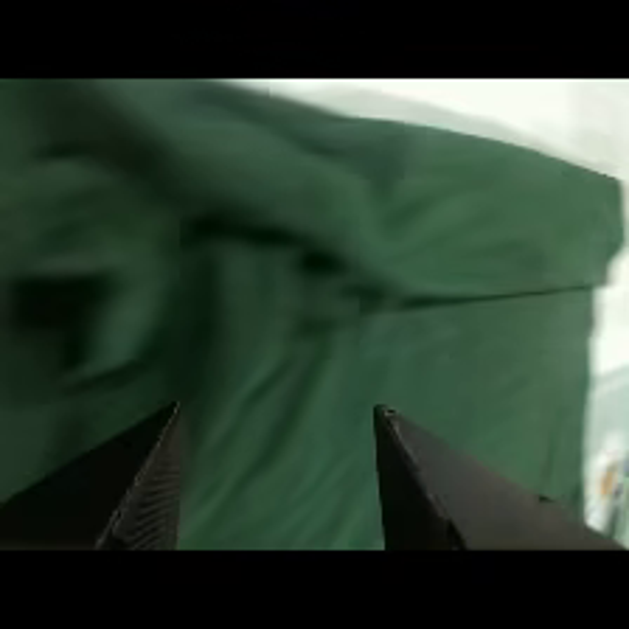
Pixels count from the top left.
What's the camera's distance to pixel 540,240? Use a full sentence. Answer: Pixel 540,240 has a depth from the camera of 51.3 cm.
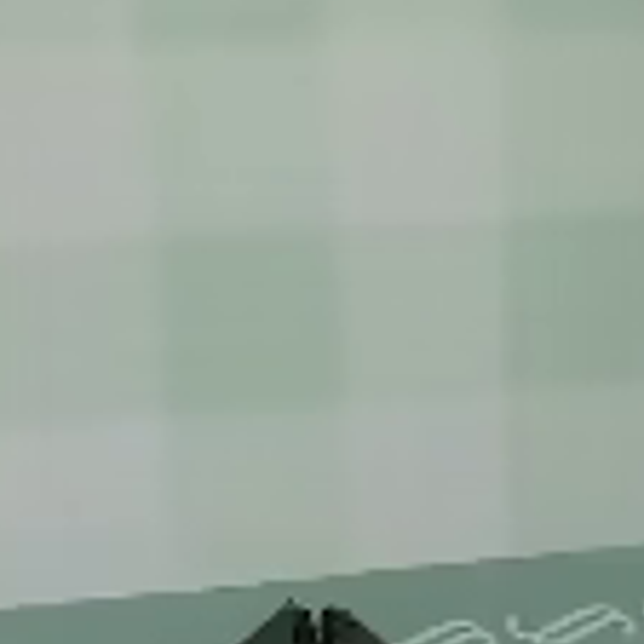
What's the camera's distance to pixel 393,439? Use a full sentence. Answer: Pixel 393,439 has a depth from the camera of 30.8 cm.
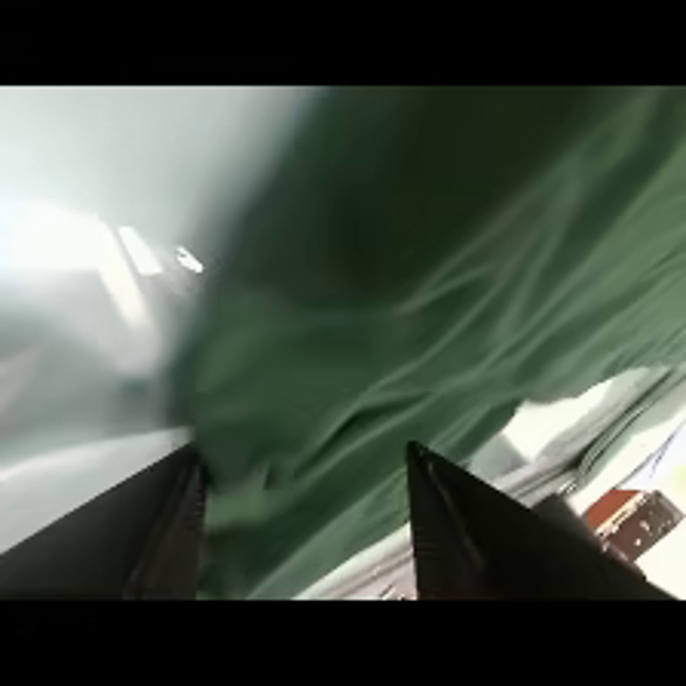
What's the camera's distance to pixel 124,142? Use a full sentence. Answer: Pixel 124,142 has a depth from the camera of 10.4 cm.
